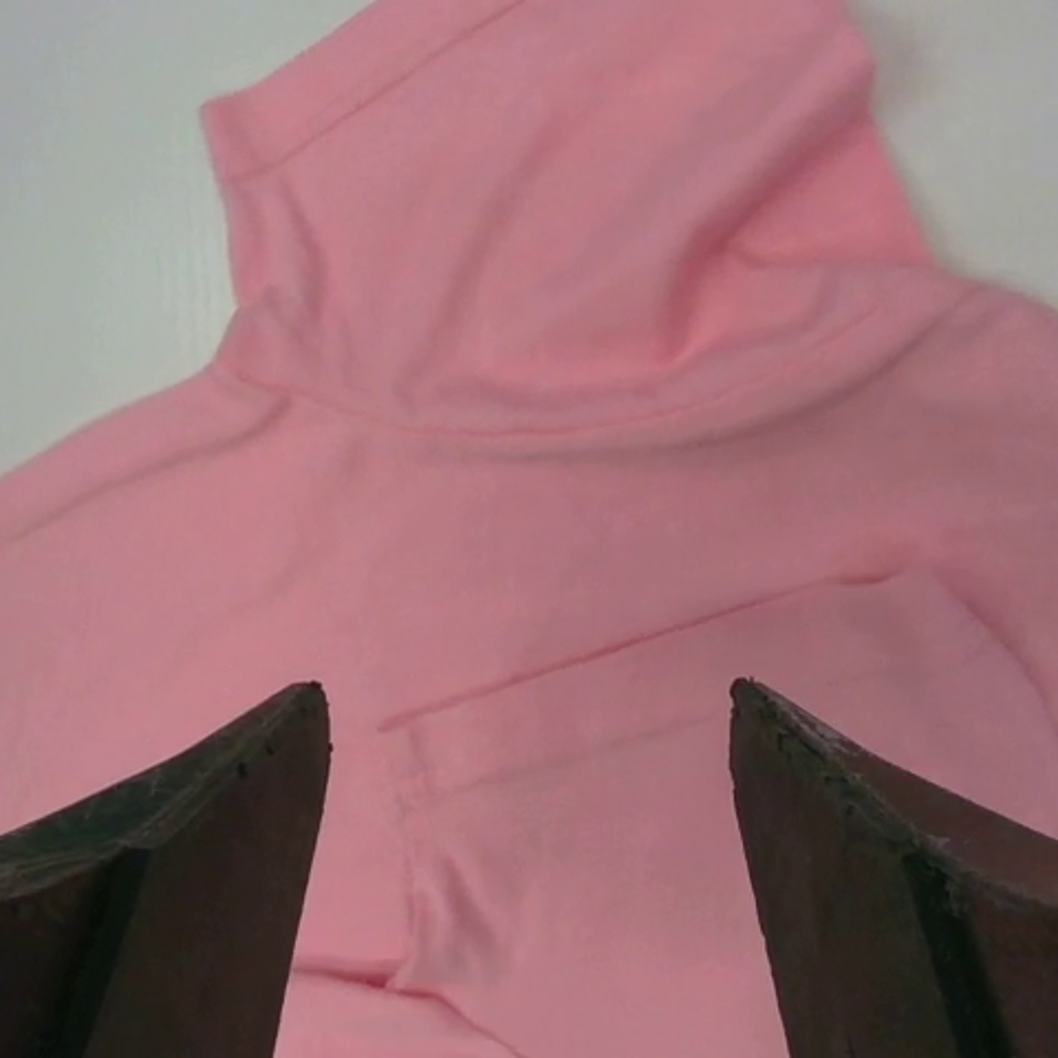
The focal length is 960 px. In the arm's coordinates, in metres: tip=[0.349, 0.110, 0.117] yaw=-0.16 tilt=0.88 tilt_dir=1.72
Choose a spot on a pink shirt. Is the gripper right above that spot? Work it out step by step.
Pink shirt: pixel (613, 446)
Where the gripper would land: (664, 652)
Gap right in the image ≈ -0.012 m
Gap up in the image ≈ 0.052 m
Image right, in the arm's axes = (cos(yaw), sin(yaw)) = (cos(-0.16), sin(-0.16)) = (0.987, -0.159)
Image up, in the arm's axes = (-sin(yaw), cos(yaw)) = (0.159, 0.987)
Move = gap right × image right + gap up × image up = -0.012 × (0.987, -0.159) + 0.052 × (0.159, 0.987) = (-0.004, 0.053) m
Goal = tip + move = (0.349, 0.110) + (-0.004, 0.053) = (0.345, 0.163) m
Length of the move = √((-0.004)² + 0.053²) = 0.053 m
Lined up (within 0.02 m)? 0.053 ≥ 0.02, so no
